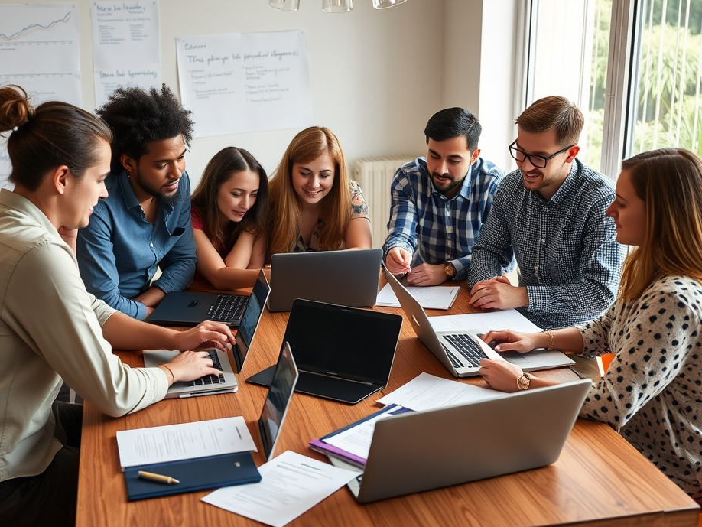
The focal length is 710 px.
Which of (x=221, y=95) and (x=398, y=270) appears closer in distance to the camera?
(x=398, y=270)

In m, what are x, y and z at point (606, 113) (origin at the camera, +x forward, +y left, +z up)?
(2.95, -1.06, 0.62)

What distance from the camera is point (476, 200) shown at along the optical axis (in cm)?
275

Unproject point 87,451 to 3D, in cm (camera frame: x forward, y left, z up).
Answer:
(135, 50, -36)

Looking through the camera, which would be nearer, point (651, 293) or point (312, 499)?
point (312, 499)

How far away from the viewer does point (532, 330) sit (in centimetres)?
195

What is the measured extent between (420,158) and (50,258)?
1.78 m

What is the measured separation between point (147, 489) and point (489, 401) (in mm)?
601

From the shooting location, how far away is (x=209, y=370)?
1.64 m

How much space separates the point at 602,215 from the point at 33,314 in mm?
1635

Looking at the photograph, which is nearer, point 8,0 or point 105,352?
point 105,352

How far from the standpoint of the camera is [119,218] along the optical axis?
7.07 ft

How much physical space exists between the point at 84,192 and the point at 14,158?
6.0 inches

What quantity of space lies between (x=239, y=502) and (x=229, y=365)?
566 millimetres

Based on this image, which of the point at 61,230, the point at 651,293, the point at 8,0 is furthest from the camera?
the point at 8,0

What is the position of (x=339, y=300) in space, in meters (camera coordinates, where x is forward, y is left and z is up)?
(2.10, 0.04, -0.11)

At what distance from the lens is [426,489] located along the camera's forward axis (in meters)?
1.23

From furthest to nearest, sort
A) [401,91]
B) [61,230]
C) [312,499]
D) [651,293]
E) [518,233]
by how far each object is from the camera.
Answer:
[401,91], [518,233], [61,230], [651,293], [312,499]

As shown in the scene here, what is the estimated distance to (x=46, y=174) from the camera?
4.82ft

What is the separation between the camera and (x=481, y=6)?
357 cm

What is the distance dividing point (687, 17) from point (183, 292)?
6.58 ft

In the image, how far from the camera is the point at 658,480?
1270mm

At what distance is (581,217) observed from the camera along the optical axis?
2.22 meters
